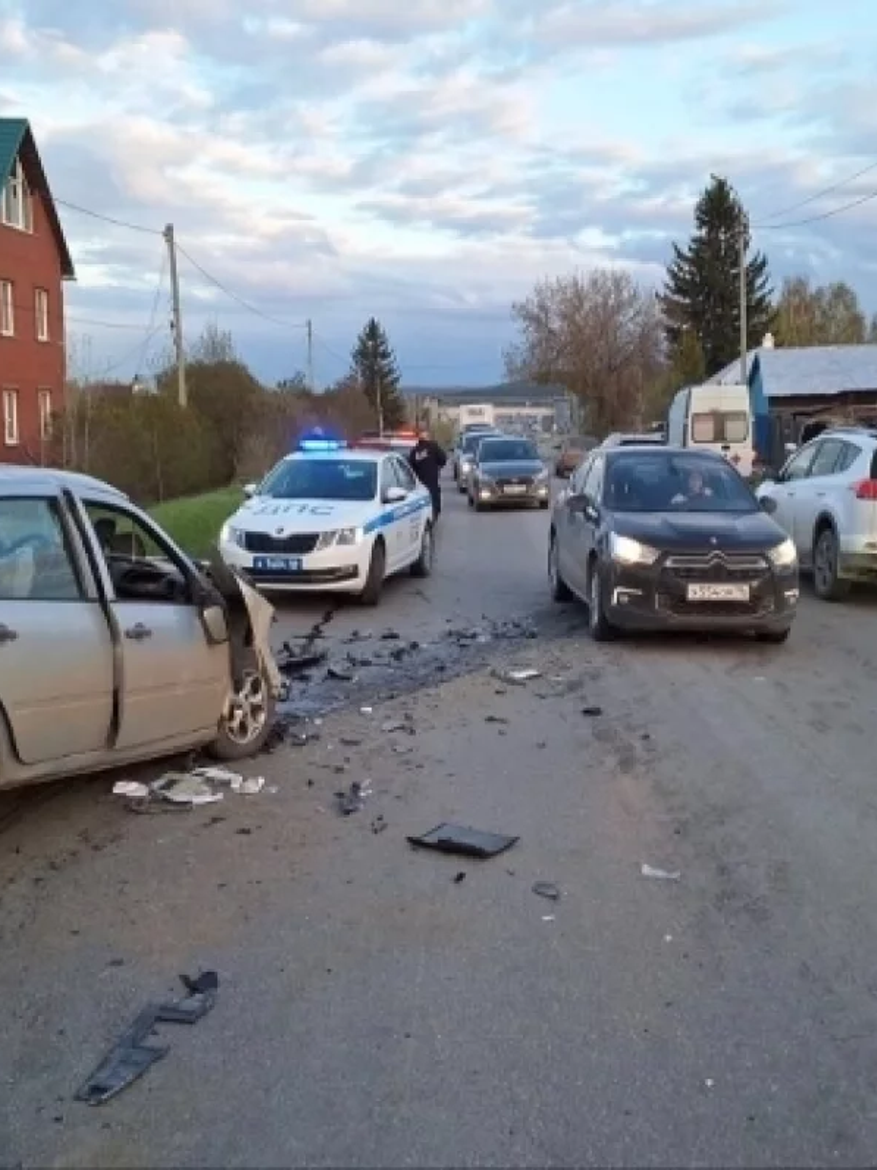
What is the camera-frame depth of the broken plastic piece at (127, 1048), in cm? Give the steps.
Edges: (156, 1006), (78, 1100)
Actual size across the line of sight ≈ 34.6 cm
Apparent size = √((156 - 78)² + (1100 - 1006)²) = 122 px
Focal length ≈ 1340 px
Distance from the camera = focal length · actual size / apparent size = 1340 · 34.6 / 122 = 380.0 cm
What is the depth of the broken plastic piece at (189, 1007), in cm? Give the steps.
Edges: (156, 1016), (215, 1002)
Actual size across the line of sight ≈ 18.8 cm
Apparent size = √((215 - 156)² + (1016 - 1002)²) = 61 px
Distance from the camera = focal length · actual size / apparent size = 1340 · 18.8 / 61 = 413.0 cm
